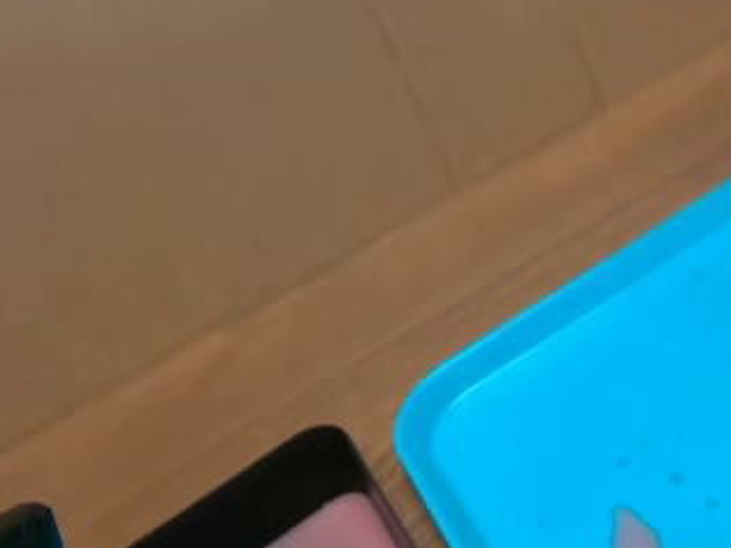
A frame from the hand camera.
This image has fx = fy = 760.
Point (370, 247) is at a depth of 620mm.
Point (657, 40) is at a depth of 622mm.
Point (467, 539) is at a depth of 307mm.
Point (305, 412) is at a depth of 462mm.
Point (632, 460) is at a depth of 307mm.
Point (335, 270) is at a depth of 618mm.
